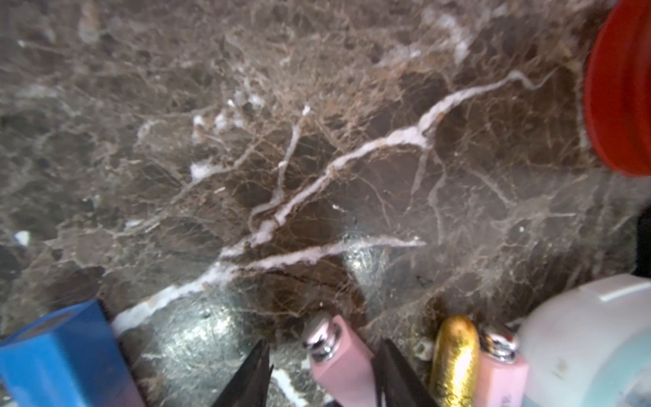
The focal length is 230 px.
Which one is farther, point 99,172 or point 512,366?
point 512,366

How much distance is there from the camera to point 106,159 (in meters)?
0.084

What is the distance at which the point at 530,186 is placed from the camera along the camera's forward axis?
0.115 meters

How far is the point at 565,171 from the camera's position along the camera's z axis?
0.383 feet

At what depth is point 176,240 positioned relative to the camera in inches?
3.61

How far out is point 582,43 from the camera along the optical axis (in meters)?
0.107

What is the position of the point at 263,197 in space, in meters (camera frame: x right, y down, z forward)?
(-0.025, -0.003, 0.095)

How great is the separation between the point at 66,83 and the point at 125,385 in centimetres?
10.8

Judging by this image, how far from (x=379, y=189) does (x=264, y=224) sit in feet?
0.170

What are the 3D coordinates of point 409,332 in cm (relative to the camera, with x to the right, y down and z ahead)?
(4.4, 6.1, 11.7)

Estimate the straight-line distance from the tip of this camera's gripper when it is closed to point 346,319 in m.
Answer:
0.018

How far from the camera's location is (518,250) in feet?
0.393

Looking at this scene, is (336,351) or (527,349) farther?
(527,349)

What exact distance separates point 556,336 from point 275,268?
13.3cm

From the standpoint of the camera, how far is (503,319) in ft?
0.413

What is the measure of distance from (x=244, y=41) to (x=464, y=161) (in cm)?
10.4

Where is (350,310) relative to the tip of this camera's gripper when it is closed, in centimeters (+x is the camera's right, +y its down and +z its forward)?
(1.2, -0.3, 1.4)

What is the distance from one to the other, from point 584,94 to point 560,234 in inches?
2.60

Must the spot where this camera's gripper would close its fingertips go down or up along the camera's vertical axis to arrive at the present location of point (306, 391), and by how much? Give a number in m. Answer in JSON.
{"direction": "down", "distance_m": 0.035}

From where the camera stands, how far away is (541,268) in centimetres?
12.4

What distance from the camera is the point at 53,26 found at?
75mm

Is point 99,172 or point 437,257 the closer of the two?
point 99,172

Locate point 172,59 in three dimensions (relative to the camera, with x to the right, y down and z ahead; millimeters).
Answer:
(-54, -49, 82)

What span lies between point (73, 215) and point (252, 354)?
0.082 meters

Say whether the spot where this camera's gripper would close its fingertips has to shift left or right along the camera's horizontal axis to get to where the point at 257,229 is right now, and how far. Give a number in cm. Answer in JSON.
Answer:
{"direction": "left", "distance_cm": 2.8}
